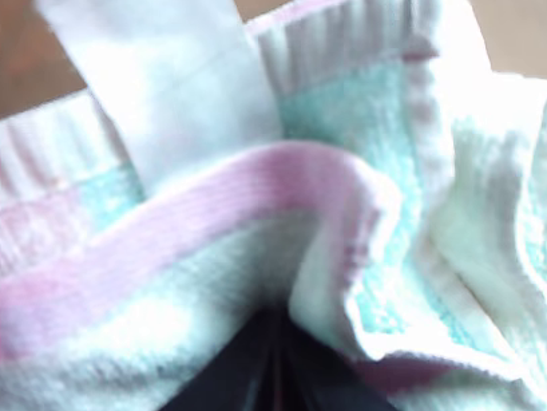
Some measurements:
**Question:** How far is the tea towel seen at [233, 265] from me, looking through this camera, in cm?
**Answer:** around 11.2 centimetres

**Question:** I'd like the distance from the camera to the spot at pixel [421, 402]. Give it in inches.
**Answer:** around 4.4 inches

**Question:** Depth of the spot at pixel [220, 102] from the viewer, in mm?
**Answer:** around 109 millimetres

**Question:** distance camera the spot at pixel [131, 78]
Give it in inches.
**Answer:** around 4.2 inches

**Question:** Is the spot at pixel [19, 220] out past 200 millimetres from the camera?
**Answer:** nope

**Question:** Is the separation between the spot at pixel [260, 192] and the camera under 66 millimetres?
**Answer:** nope

